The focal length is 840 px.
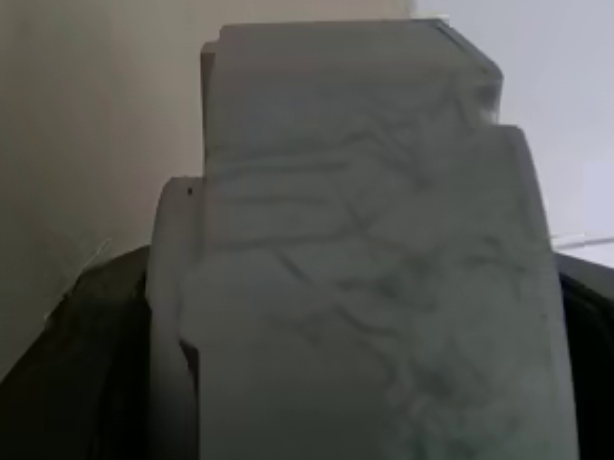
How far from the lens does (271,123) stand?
0.260ft

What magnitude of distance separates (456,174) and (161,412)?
3.4 centimetres

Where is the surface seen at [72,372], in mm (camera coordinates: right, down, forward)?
(-19, 12, 67)

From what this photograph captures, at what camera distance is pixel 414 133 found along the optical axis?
0.08 m

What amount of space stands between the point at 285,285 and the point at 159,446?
0.02 metres

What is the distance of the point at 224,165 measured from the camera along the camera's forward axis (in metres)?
0.08

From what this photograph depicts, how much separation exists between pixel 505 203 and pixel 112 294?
3.7cm

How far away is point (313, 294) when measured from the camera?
0.226 feet

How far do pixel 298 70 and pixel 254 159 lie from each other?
13 mm

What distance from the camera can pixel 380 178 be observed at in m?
0.07

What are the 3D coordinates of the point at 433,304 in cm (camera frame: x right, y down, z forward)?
(1.0, 0.6, 6.9)

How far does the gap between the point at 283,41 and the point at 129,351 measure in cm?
3.9

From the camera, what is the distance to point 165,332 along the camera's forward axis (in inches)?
2.72

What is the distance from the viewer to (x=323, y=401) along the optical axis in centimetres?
6.5

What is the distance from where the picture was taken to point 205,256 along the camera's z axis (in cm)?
7.0

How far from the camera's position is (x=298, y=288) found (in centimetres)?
6.9

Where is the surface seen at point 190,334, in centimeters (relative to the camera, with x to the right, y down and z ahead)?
(-0.9, 0.8, 6.6)

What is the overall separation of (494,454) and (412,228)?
0.064 ft
